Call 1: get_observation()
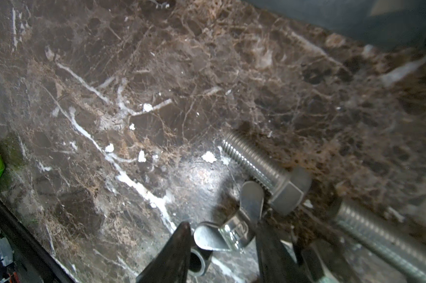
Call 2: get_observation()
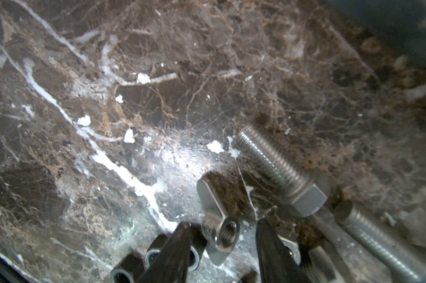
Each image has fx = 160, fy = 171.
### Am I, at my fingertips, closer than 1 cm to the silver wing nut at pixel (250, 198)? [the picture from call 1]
No

